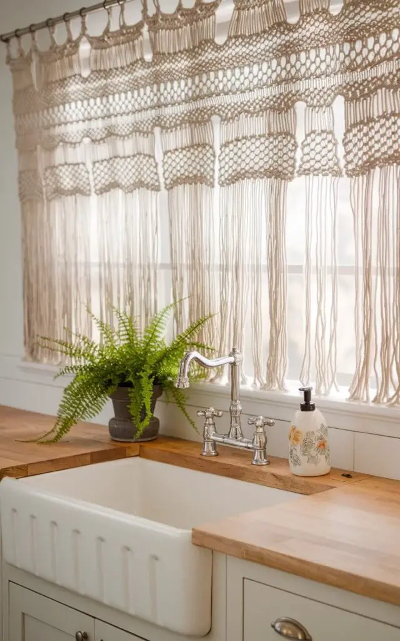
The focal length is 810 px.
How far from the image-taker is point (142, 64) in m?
2.53

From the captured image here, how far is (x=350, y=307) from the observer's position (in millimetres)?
2156

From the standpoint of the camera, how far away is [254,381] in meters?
2.30

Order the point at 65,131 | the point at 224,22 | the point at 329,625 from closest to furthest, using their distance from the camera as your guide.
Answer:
1. the point at 329,625
2. the point at 224,22
3. the point at 65,131

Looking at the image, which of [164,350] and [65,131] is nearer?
[164,350]

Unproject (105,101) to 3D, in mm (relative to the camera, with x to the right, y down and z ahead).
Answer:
(-312, -719, 2654)

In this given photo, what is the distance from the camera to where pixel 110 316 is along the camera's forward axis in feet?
8.82

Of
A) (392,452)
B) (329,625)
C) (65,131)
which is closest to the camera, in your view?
(329,625)

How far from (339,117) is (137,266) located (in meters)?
0.84

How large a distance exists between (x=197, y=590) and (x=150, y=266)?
1233 mm

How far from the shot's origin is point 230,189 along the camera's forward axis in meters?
2.31

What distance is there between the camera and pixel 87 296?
2768 millimetres

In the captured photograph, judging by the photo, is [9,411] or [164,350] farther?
[9,411]

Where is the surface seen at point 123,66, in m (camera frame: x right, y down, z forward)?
(-0.24, -0.81, 2.58)

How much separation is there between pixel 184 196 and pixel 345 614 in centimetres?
141

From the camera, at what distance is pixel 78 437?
2.51m

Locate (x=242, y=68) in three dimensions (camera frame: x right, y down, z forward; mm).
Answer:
(120, -704, 2256)

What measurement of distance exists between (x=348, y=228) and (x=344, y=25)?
509mm

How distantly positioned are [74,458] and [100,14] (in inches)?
57.7

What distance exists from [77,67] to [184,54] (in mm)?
503

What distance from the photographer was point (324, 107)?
2.06m

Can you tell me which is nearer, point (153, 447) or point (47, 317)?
point (153, 447)

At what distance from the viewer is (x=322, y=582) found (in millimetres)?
1393
